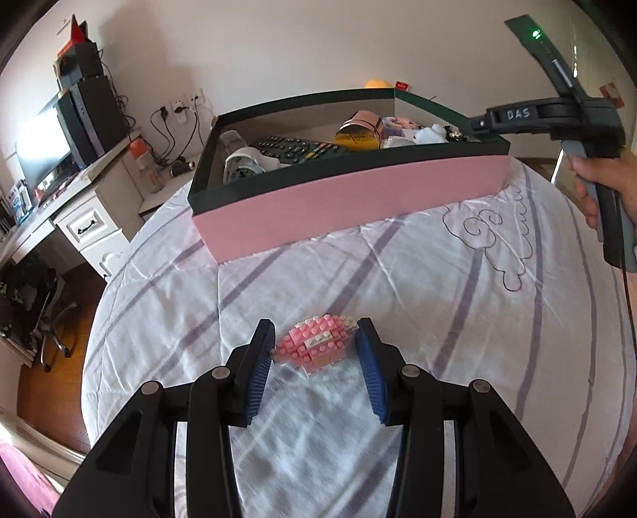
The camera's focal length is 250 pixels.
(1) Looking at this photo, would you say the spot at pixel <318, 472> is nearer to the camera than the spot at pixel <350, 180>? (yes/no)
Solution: Yes
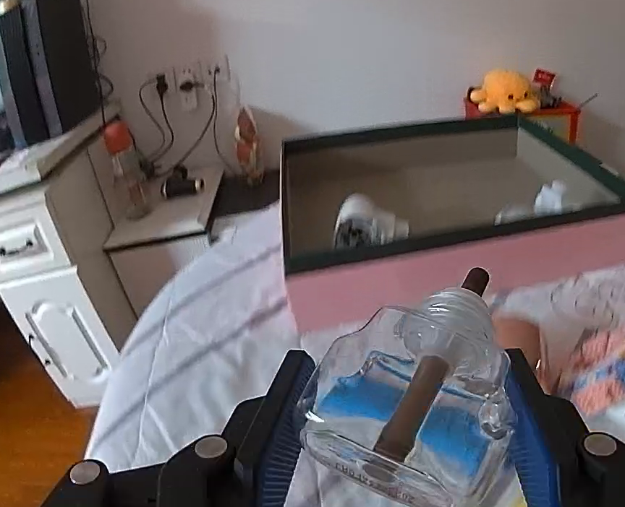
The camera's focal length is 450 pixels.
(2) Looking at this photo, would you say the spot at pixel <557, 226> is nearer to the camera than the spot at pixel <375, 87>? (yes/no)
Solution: Yes
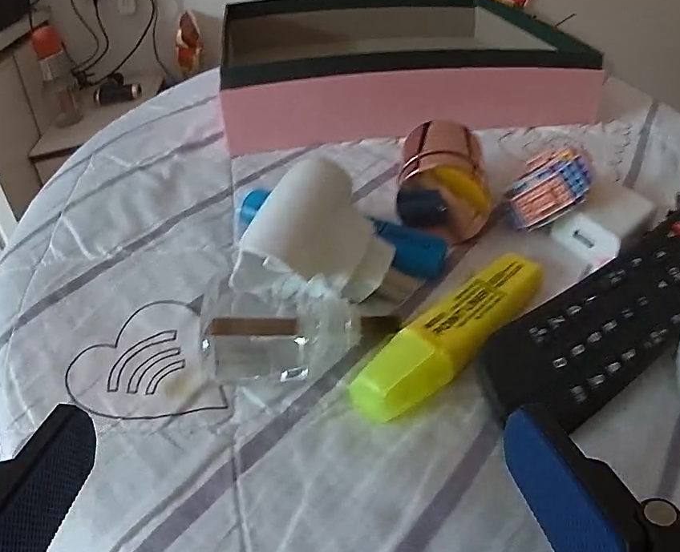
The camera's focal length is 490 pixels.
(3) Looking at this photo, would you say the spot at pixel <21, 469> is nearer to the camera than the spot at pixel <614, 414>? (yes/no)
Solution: Yes
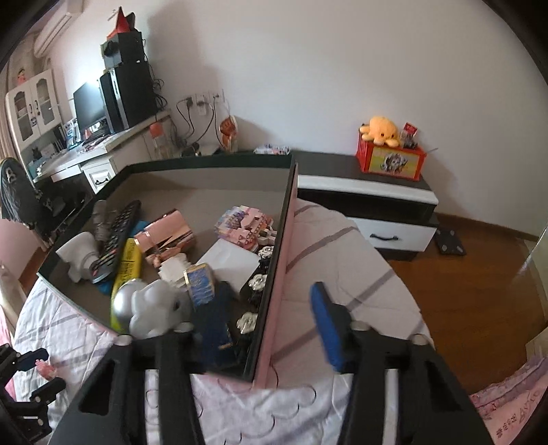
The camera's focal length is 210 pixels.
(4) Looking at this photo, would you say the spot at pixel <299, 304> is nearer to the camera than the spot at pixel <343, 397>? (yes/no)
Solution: No
